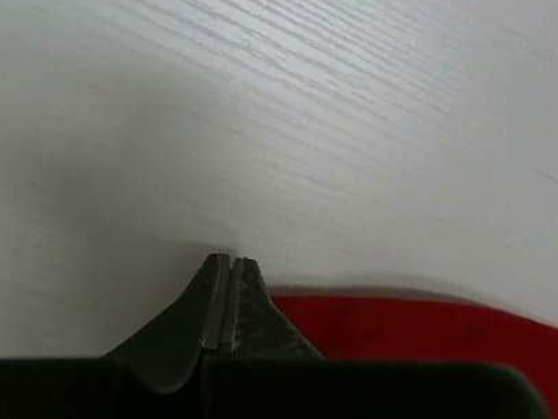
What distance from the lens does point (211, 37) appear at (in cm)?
14.1

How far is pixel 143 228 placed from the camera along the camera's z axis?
0.150 meters

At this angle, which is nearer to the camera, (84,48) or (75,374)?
(75,374)

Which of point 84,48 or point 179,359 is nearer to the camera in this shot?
point 179,359

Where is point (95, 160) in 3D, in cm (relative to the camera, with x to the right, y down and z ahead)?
(-4.9, -1.3, 14.3)

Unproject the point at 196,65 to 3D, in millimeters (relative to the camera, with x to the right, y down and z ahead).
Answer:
(-22, -38, 142)

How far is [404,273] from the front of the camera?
16.8cm

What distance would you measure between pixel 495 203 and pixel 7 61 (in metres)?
0.143

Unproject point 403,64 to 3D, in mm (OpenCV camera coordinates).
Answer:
(34, -40, 152)

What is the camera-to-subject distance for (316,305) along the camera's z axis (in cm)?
16.4

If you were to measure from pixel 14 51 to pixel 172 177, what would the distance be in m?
0.051

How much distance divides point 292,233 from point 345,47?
54 mm

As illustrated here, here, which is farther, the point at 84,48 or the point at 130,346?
the point at 84,48

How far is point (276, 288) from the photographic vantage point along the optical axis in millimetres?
161

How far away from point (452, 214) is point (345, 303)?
4.2cm

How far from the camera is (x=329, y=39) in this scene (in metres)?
0.147

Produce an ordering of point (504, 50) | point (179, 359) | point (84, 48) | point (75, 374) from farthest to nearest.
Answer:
point (504, 50) > point (84, 48) > point (179, 359) > point (75, 374)

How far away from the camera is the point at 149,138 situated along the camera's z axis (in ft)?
0.472

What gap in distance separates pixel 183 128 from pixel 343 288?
0.067 metres

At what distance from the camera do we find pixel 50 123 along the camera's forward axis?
138mm

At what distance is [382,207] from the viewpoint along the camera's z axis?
0.528 ft

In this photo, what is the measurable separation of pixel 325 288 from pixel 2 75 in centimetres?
10.7

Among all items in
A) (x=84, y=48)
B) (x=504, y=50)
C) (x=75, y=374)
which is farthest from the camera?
(x=504, y=50)
